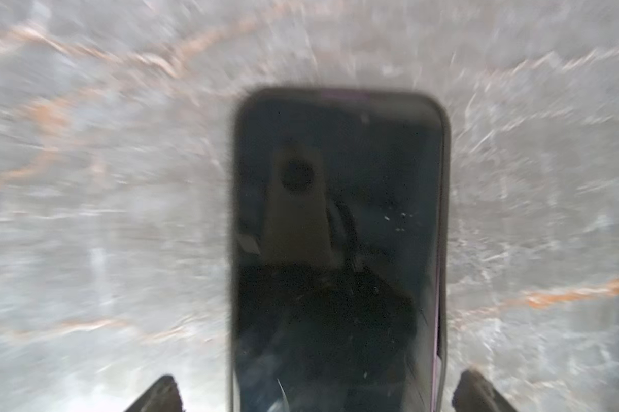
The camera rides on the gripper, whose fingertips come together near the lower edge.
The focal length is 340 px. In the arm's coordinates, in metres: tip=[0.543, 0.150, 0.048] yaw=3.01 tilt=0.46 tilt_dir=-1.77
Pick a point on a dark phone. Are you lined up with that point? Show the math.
Dark phone: pixel (338, 277)
Spot straight below the gripper: (311, 350)
Gap right in the image ≈ 0.009 m
Gap up in the image ≈ 0.024 m
Image right, in the arm's axes = (cos(yaw), sin(yaw)) = (cos(3.01), sin(3.01)) = (-0.991, 0.131)
Image up, in the arm's axes = (-sin(yaw), cos(yaw)) = (-0.131, -0.991)
Move = gap right × image right + gap up × image up = 0.009 × (-0.991, 0.131) + 0.024 × (-0.131, -0.991) = (-0.012, -0.023) m
Target = tip + move = (0.543, 0.150) + (-0.012, -0.023) = (0.531, 0.127) m
Length of the move = √((-0.012)² + (-0.023)²) = 0.026 m
Lined up (within 0.02 m)? 0.026 ≥ 0.02, so no
